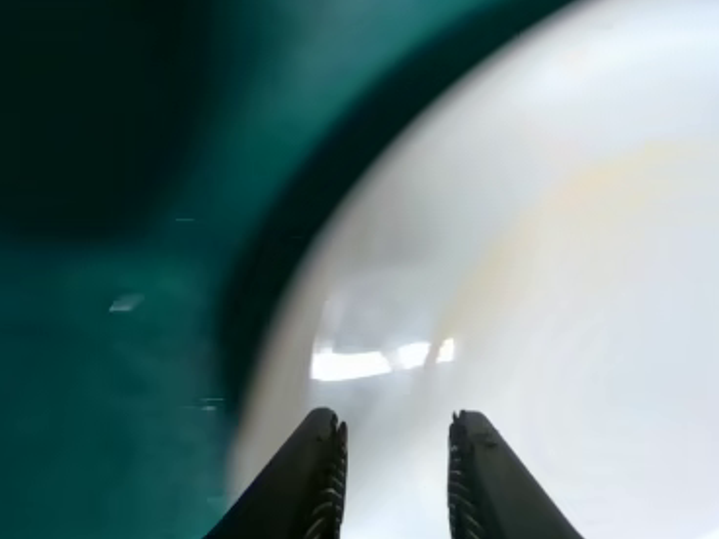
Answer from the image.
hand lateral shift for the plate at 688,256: Right by 0.065 m.
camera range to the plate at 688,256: 0.139 m.
